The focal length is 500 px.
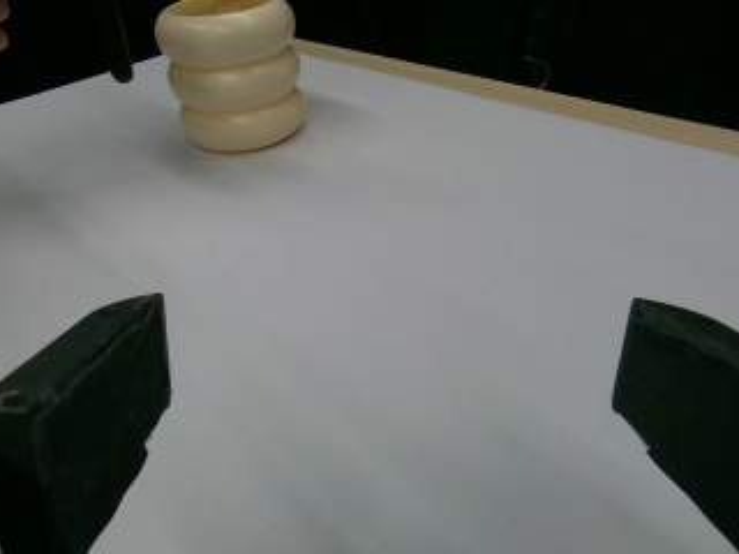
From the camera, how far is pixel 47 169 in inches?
15.29

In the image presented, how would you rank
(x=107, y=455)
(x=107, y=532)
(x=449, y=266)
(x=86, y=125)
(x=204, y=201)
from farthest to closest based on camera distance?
(x=86, y=125) > (x=204, y=201) > (x=449, y=266) > (x=107, y=532) > (x=107, y=455)

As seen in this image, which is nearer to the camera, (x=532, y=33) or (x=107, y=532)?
(x=107, y=532)

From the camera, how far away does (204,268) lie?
282 millimetres

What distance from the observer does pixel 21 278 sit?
28.3 cm

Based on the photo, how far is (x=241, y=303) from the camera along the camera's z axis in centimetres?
25.8

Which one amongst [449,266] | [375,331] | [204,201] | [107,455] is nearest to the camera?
[107,455]

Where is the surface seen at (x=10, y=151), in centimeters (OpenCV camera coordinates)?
(-31.3, -11.0, 41.7)

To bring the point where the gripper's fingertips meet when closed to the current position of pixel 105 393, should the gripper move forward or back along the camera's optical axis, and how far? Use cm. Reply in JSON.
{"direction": "back", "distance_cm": 4.7}

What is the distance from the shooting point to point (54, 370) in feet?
0.201

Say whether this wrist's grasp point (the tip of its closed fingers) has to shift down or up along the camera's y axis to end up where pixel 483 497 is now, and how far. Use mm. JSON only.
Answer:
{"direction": "down", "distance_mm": 70}

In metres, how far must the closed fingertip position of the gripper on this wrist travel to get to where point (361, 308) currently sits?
0.141

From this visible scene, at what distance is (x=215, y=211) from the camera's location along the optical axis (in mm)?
329

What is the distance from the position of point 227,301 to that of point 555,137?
0.907 feet

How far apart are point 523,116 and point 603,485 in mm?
321

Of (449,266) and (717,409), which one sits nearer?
(717,409)

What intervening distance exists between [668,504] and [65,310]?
0.926 feet

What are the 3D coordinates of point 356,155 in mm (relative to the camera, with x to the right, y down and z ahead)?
(-10, -92, 380)

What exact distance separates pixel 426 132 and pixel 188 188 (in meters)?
0.189

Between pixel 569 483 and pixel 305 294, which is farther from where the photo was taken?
pixel 305 294

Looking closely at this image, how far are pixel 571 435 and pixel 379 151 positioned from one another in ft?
0.840

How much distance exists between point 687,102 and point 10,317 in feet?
5.204

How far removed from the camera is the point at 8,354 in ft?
0.776

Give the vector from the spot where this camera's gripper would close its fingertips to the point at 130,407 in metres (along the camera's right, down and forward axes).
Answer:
(-0.037, 0.013, -0.041)

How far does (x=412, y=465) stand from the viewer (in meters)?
0.186

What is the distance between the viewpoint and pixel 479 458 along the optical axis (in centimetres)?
18.7

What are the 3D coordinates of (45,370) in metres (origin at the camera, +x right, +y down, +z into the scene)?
(-0.041, 0.012, 0.061)
